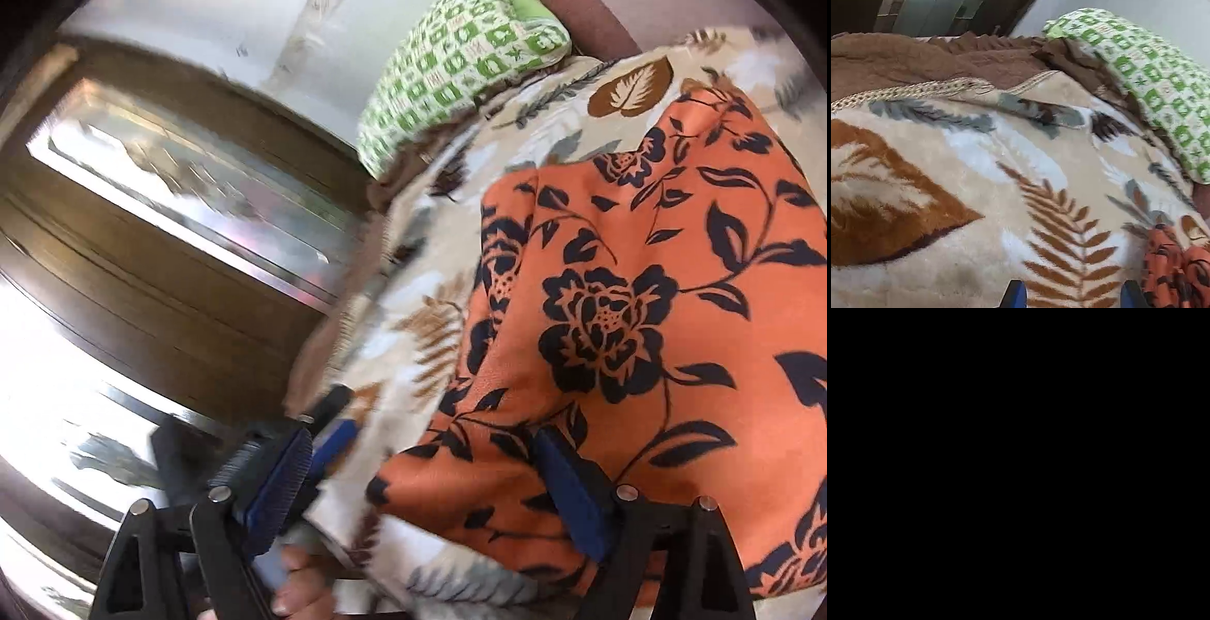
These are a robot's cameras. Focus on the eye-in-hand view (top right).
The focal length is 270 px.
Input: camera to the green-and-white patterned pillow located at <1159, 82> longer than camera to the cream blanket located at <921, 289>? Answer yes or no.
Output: Yes.
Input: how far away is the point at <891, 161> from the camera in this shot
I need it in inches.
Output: 6.7 inches.
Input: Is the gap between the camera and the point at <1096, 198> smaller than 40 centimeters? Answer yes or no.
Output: Yes.
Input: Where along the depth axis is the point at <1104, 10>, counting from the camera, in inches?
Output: 22.8 inches.
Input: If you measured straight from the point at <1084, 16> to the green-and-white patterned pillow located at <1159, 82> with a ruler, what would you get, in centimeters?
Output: 22.4 centimeters.
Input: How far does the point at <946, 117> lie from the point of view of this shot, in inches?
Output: 9.6 inches.
